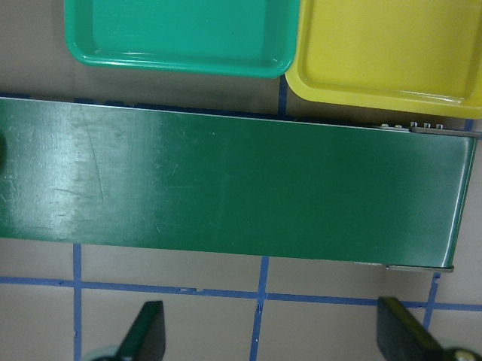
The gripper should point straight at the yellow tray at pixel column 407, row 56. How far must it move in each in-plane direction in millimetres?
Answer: Right: 183 mm; up: 176 mm.
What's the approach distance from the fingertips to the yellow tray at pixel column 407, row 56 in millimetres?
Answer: 275 mm.
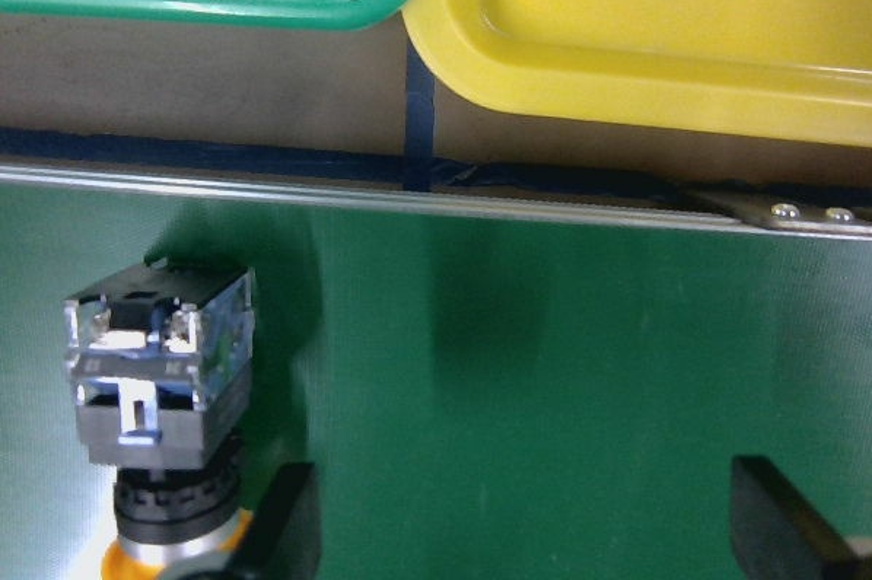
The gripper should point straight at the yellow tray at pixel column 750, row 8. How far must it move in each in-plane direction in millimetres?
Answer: Right: 81 mm; up: 124 mm.
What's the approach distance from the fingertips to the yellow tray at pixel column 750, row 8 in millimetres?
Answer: 80 mm.
